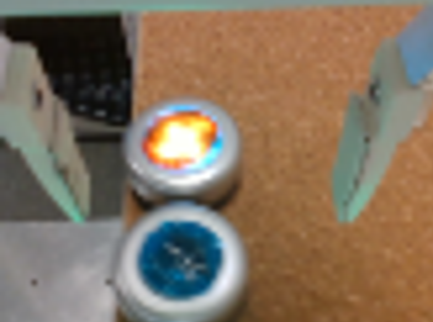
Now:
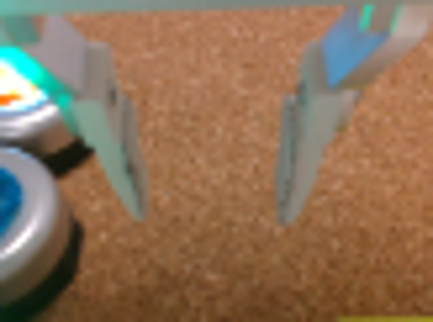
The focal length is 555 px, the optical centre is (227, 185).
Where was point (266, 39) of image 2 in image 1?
[358, 79]
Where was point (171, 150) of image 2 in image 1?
[298, 188]
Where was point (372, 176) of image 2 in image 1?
out of view
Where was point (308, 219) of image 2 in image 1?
[420, 247]
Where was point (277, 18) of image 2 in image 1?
[363, 58]
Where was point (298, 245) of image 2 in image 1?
[416, 270]
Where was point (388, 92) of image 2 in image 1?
out of view
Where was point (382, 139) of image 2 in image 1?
out of view
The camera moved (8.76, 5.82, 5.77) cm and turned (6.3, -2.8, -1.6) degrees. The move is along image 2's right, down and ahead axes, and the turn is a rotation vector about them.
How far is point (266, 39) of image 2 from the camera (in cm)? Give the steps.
In image 1: (358, 79)
Lens distortion: small
Corrected for the turn = (358, 79) rotated by (-6.3, 2.8, 1.6) degrees = (387, 144)
Parallax in x = 387 - 266 = 121 px
Pixels from centre = 387 - 227 = 160 px
Depth = (focal length * move right - pixels from centre * move ahead) / parallax = (555 * 8.76 - 160 * 5.77) / 121 = (4861.8 - 923.2) / 121 = 3938.6 / 121 = 32.6 cm
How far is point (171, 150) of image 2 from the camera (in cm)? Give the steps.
In image 1: (298, 188)
Lens distortion: small
Corrected for the turn = (298, 188) rotated by (-6.3, 2.8, 1.6) degrees = (325, 252)
Parallax in x = 325 - 171 = 154 px
Pixels from centre = 325 - 227 = 98 px
Depth = (focal length * move right - pixels from centre * move ahead) / parallax = (555 * 8.76 - 98 * 5.77) / 154 = (4861.8 - 565.46) / 154 = 4296.34 / 154 = 27.9 cm
